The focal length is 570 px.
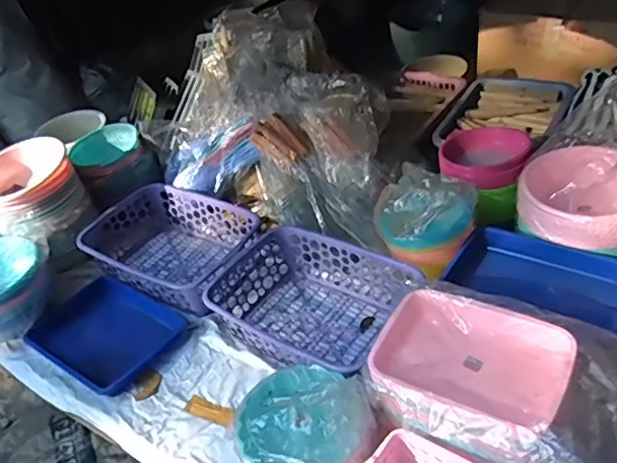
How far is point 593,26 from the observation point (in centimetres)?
217.1

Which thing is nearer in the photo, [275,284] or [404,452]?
[404,452]

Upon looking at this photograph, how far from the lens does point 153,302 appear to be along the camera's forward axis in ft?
4.751

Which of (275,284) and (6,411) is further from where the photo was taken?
(6,411)

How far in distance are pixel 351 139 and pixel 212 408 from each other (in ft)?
2.413

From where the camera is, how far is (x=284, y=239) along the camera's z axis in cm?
144.8

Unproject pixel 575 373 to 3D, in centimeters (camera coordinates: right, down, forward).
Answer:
(42.8, 22.7, 91.4)

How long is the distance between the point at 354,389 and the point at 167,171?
983 millimetres

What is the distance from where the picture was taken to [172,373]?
1294 millimetres

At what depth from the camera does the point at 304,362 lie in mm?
1099

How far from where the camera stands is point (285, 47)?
69.38 inches

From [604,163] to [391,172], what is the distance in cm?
51.8

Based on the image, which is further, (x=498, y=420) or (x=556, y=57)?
(x=556, y=57)

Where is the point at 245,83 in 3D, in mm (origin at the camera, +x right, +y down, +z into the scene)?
(-181, -422, 1632)

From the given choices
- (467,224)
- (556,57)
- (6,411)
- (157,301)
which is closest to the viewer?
(467,224)

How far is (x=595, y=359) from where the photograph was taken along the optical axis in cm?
92.7

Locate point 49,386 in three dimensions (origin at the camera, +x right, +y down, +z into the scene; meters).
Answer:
(-0.601, 0.358, 1.322)

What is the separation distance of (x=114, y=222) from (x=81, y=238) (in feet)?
0.376

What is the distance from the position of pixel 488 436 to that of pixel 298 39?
4.253 ft

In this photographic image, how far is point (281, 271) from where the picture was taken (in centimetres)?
147.1

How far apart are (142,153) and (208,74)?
0.316m

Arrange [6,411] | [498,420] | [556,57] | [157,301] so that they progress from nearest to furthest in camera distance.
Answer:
[498,420] < [157,301] < [6,411] < [556,57]

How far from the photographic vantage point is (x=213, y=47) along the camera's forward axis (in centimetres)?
178.3
